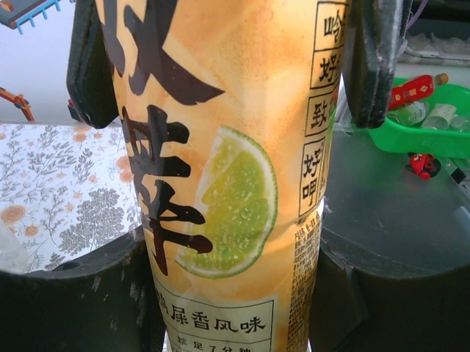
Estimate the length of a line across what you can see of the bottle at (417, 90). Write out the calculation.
Physical size ≈ 6.0 cm
Edges: (413, 78), (420, 99)
Size in the image = √((420 - 413)² + (99 - 78)²) = 22 px
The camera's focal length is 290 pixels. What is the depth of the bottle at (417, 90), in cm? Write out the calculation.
Depth = focal length × physical size / size in the image = 290 × 6.0 / 22 = 79.1 cm
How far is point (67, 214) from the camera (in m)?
0.508
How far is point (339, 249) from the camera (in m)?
0.092
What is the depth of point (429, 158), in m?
0.676
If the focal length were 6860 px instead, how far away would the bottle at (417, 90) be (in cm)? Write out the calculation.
Depth = focal length × physical size / size in the image = 6860 × 6.0 / 22 = 1870.9 cm
